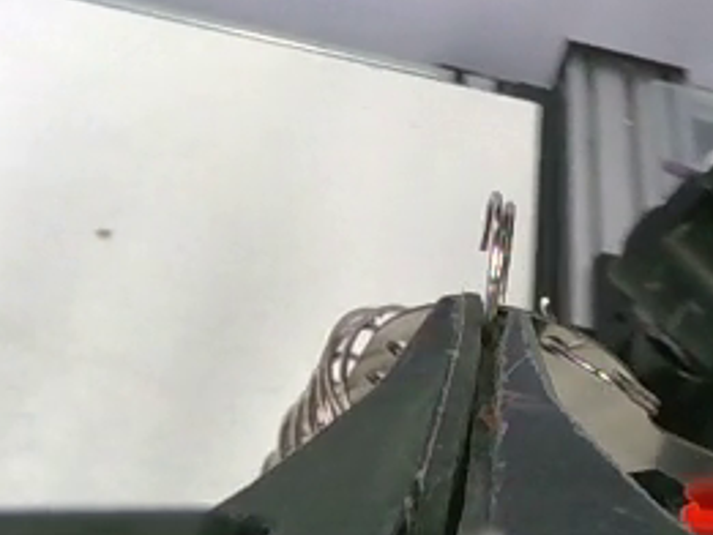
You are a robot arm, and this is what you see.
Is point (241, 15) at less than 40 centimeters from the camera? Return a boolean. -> False
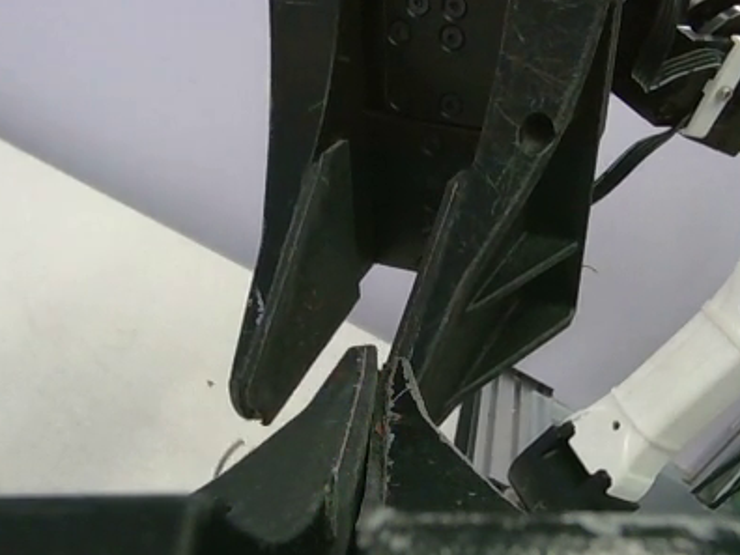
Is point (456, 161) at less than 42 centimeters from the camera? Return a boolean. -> True
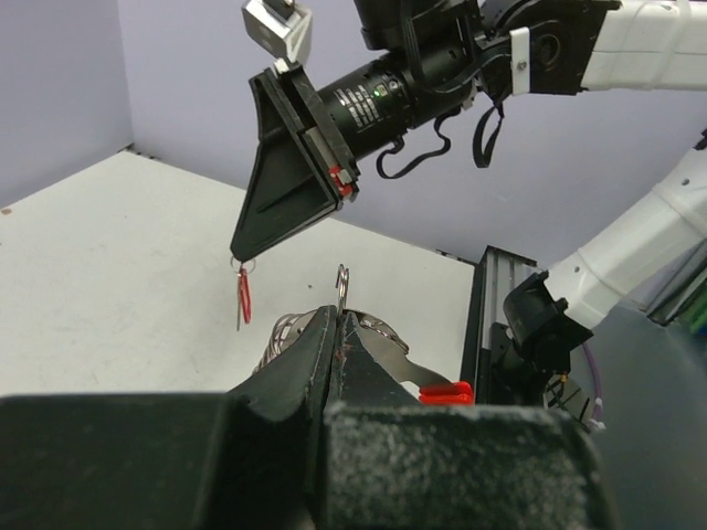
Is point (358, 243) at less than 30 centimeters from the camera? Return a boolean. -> False
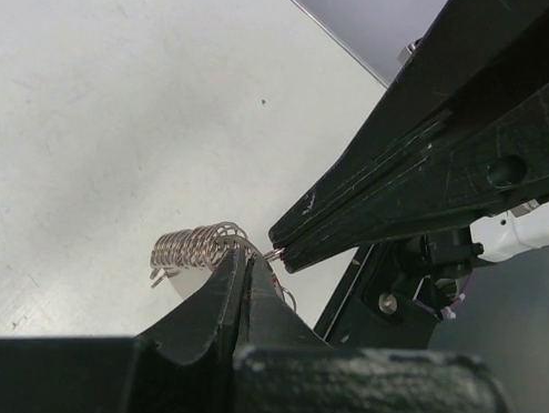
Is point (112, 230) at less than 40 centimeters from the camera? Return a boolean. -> False
